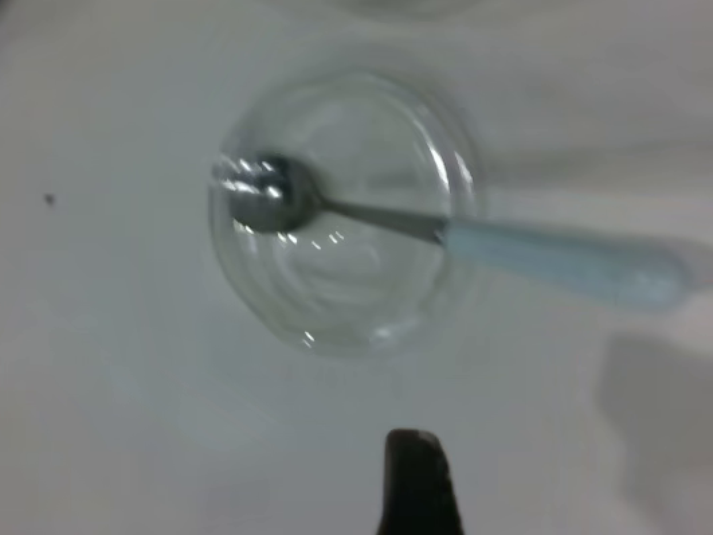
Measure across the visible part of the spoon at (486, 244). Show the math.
Physical size ≈ 14.9 cm
Edges: (219, 181), (688, 293)
Size in pixels = √((688 - 219)² + (293 - 181)²) = 482 px
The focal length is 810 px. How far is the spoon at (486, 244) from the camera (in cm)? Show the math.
Distance = focal length · physical size / size in pixels = 810 · 14.9 / 482 = 25.0 cm
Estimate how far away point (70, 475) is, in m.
0.33
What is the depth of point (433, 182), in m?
0.25
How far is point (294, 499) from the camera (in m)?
0.29
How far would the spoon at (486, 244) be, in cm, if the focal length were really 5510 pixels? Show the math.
Distance = focal length · physical size / size in pixels = 5510 · 14.9 / 482 = 170.3 cm
